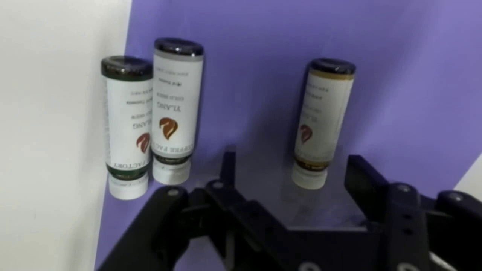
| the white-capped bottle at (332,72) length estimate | 3.3 in. |
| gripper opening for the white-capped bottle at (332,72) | 0.9 in. |
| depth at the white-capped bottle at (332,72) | 5.8 in. |
